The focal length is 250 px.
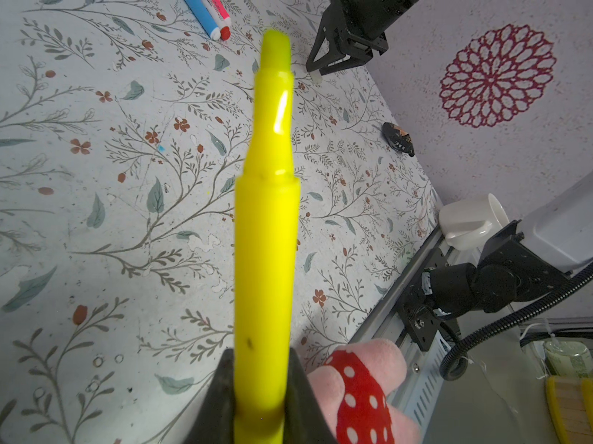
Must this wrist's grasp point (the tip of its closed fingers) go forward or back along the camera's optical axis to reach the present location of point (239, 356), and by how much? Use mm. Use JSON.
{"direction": "back", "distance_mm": 30}

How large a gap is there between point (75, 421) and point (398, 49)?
2.617 ft

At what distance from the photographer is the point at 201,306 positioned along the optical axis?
198 millimetres

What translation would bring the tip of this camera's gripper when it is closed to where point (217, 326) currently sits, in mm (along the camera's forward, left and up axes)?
(108, 53, -32)

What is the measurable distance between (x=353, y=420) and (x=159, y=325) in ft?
0.50

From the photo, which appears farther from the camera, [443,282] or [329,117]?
[329,117]

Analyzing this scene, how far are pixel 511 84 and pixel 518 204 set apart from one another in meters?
0.23

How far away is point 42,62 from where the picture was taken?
174 mm

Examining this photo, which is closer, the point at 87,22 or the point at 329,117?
the point at 87,22

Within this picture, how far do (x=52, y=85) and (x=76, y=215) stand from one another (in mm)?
108

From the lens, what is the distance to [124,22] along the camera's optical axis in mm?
236

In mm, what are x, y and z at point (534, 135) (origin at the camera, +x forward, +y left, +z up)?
(550, -451, 156)

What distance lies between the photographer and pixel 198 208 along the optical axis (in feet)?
0.74

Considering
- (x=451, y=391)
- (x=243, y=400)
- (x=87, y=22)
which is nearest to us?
(x=243, y=400)

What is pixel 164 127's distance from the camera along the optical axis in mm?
227

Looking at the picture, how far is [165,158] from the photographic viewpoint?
218mm

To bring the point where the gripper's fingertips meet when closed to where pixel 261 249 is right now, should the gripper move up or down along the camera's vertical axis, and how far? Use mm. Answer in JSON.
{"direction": "up", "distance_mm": 44}

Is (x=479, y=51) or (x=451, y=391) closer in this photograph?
(x=451, y=391)

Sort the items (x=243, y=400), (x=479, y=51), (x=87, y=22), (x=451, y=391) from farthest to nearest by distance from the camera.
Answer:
(x=479, y=51) → (x=451, y=391) → (x=87, y=22) → (x=243, y=400)

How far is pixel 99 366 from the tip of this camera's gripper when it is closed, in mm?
128

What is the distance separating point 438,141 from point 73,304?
72.6 centimetres

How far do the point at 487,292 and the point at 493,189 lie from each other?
0.35m

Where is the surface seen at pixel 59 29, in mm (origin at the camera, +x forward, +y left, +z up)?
(190, 209, 160)

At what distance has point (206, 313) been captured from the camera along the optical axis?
19.9 cm

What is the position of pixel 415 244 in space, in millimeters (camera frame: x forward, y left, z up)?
(477, -205, -36)

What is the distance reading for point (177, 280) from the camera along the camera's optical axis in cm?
19.2

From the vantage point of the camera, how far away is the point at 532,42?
515mm
